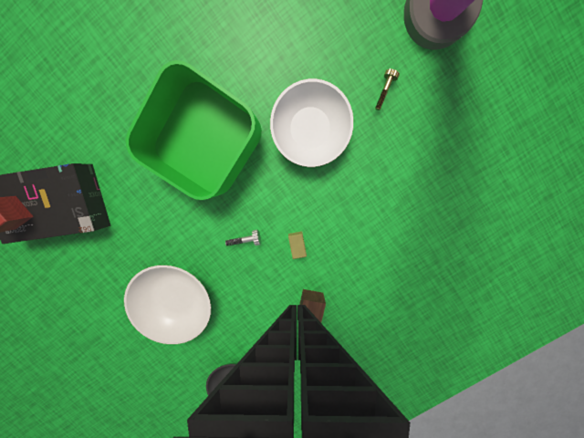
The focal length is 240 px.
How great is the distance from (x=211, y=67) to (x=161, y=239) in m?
0.26

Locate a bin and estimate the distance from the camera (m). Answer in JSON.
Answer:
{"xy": [192, 132], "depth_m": 0.347}

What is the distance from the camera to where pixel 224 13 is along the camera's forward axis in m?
0.32

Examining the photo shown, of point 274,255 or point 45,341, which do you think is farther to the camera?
point 45,341

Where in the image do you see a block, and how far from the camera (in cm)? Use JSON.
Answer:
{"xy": [297, 245], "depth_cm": 36.3}

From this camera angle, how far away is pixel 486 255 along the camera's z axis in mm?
381

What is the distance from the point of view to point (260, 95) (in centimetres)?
34.0

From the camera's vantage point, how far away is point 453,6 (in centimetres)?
27.6

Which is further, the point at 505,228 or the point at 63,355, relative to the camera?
the point at 63,355

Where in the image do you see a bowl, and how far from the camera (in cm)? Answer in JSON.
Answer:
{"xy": [311, 122], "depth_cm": 34.2}

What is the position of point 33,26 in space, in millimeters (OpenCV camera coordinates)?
(-346, -258, 326)

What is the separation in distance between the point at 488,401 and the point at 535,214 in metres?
1.79

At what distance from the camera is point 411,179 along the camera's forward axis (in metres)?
0.36

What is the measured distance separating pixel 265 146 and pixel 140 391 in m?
0.48

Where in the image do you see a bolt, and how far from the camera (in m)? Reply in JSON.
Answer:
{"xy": [245, 239], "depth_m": 0.363}

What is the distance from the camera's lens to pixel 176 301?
0.40m

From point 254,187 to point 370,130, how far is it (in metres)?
0.19

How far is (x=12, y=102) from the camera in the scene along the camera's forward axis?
34.5cm

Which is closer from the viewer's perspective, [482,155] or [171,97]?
[171,97]

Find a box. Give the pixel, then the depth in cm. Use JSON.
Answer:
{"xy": [56, 202], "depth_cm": 33.7}

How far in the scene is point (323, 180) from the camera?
36.1 cm

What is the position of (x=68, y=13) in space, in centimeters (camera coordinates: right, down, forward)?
(-29.5, -27.2, 32.2)
